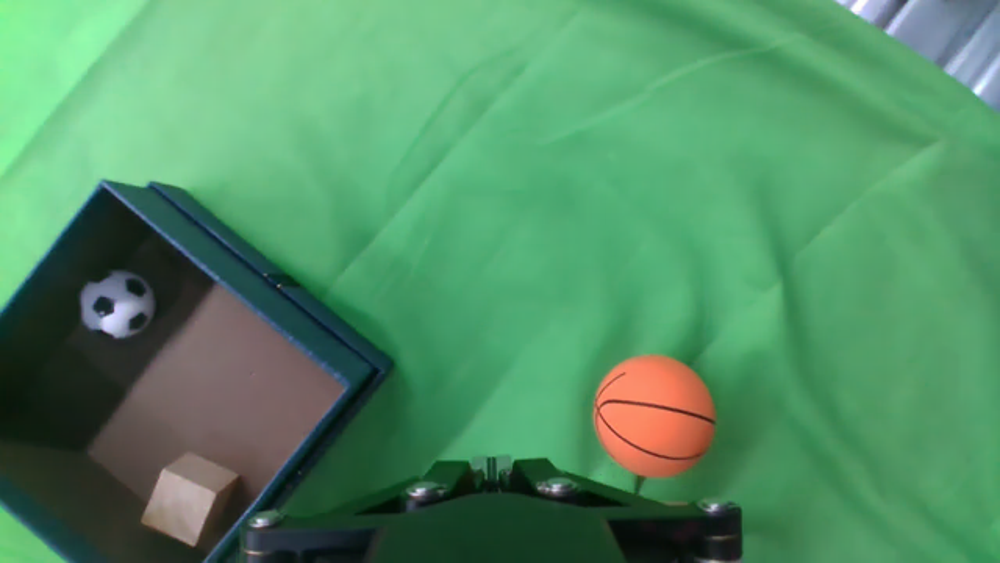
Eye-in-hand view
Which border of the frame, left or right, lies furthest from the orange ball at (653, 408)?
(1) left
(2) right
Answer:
1
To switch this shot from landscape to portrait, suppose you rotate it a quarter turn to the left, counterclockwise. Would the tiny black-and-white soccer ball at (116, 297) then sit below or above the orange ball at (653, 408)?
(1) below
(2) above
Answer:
1
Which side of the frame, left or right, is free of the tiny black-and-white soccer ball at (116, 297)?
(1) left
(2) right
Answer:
2
